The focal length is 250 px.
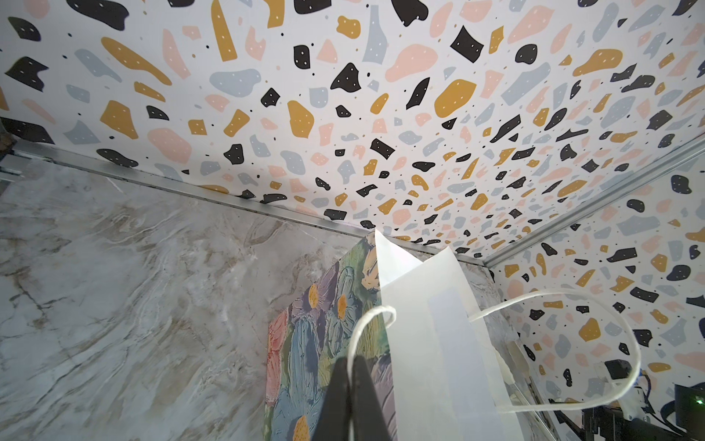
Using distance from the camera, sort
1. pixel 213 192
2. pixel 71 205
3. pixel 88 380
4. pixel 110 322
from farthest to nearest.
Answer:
pixel 213 192, pixel 71 205, pixel 110 322, pixel 88 380

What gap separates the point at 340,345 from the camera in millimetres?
215

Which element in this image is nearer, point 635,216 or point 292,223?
point 292,223

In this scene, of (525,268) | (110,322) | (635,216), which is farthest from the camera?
(525,268)

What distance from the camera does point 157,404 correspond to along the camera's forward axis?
0.917 feet

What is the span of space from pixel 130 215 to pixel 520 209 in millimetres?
893

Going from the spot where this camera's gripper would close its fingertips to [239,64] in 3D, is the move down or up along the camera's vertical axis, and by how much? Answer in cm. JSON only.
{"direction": "up", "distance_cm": 25.4}

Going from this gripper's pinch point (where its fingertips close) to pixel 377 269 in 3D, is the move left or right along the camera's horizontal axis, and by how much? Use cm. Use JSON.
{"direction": "right", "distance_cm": 2.4}

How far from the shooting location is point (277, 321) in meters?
0.36

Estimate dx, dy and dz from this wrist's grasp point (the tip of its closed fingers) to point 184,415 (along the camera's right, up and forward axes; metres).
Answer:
(-0.191, -0.147, 0.192)

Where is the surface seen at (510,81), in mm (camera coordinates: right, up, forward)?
(265, 231, 402)

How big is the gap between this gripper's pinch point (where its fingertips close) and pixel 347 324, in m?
0.12

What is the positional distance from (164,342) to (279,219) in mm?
263

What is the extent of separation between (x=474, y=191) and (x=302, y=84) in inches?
18.68

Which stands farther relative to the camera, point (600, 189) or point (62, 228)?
point (600, 189)

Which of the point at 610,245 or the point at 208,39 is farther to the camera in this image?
the point at 610,245

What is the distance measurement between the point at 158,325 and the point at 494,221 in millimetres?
820

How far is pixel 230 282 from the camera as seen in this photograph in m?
0.39

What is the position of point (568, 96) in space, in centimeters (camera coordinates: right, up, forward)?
(39.7, 23.0, 44.3)

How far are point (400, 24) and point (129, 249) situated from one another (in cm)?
45.8

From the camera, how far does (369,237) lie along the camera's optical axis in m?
0.22

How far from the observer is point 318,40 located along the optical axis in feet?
1.03

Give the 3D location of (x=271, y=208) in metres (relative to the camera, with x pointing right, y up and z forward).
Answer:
(-0.161, 0.046, 0.517)

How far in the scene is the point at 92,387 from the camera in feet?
0.85

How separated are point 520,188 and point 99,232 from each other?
2.770 feet

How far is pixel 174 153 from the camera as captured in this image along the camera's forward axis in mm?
403

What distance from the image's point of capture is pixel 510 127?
0.48 meters
